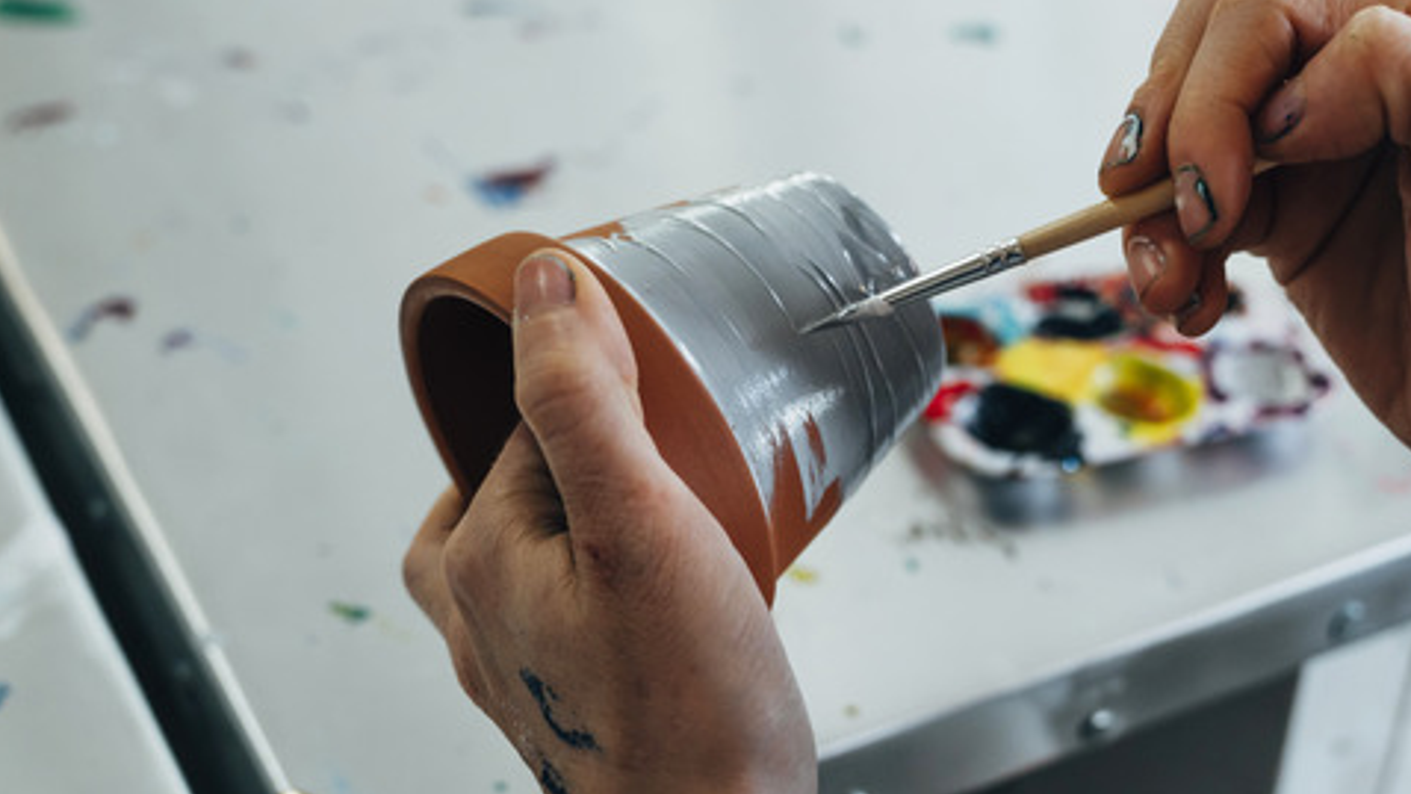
The paint palette or the paintbrush, which one's closer?
paintbrush
Guess how far pixel (1353, 591) is from the lens. [millimetres] Digits only.
451
Quick one: depth of pixel (240, 458), in millimetres? Digits only.
453
